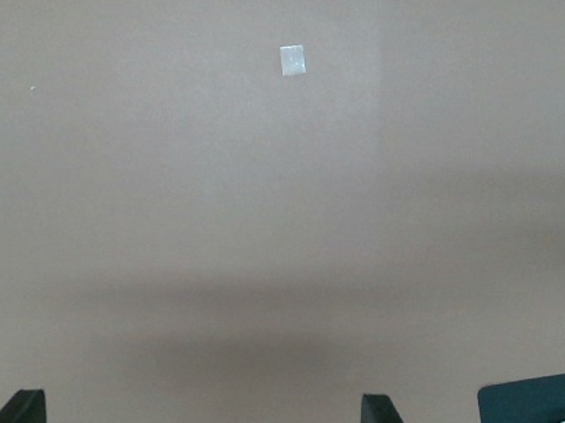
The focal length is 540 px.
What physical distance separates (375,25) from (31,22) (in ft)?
1.184

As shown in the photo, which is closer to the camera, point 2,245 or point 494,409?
point 2,245

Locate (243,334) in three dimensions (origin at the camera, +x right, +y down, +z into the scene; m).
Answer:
(-0.044, 0.134, 0.584)

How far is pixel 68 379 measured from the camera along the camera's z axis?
57.8cm

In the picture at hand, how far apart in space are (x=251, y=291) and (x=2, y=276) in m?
0.275

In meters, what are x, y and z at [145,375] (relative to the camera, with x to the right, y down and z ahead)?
(-0.152, 0.182, 0.583)

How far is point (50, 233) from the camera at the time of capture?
0.561 metres

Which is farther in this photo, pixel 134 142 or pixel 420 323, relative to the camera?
pixel 420 323

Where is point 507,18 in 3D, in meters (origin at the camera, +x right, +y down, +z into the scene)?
(0.232, -0.199, 0.566)

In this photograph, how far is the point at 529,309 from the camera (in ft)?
1.965

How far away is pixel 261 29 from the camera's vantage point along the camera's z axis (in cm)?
55.2

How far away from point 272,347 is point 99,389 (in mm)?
198

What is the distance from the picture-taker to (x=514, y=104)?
1.888 feet

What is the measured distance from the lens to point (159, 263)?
0.571 metres

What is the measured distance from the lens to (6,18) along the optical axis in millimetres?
535

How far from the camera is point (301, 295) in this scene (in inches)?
22.96

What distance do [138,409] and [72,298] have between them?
14.5 centimetres

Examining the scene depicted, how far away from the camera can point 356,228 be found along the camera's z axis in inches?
22.80

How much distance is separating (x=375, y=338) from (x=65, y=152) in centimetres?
39.1

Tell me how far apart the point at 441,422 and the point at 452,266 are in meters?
0.175
